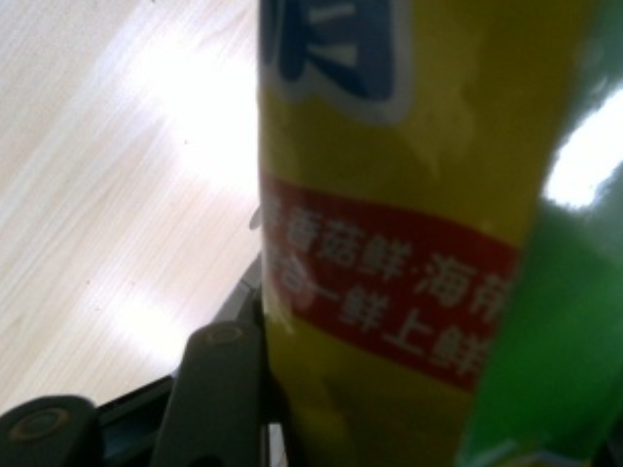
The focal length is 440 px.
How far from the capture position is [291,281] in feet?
0.20

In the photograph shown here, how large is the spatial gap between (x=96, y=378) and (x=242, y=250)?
0.16 meters

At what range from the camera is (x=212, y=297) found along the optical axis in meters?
0.46

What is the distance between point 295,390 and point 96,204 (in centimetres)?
22.2

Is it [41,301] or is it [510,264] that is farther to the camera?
[41,301]

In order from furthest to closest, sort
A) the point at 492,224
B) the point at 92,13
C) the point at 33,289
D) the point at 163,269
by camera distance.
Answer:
the point at 163,269 > the point at 33,289 > the point at 92,13 > the point at 492,224

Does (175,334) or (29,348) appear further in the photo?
(175,334)

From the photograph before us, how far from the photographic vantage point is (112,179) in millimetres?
252

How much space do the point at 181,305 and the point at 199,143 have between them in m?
0.18

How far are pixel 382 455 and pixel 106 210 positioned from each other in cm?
24.2

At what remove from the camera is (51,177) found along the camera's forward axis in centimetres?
22.0

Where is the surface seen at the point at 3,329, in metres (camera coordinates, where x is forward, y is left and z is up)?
(0.257, 0.168, -0.053)

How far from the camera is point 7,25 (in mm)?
170

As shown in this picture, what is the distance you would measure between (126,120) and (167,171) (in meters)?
0.05

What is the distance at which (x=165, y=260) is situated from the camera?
0.35 meters

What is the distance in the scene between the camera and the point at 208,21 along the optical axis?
9.33 inches

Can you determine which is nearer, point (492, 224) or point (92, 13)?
point (492, 224)

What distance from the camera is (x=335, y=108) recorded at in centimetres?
5.0

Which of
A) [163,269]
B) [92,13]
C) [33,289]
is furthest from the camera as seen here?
[163,269]

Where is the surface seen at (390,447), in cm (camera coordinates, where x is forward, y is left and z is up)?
(6.1, -1.1, -3.0)

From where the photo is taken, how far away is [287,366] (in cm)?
6.7

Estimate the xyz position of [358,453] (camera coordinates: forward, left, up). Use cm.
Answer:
(6.4, -0.7, -3.2)

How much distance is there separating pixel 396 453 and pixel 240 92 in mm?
268
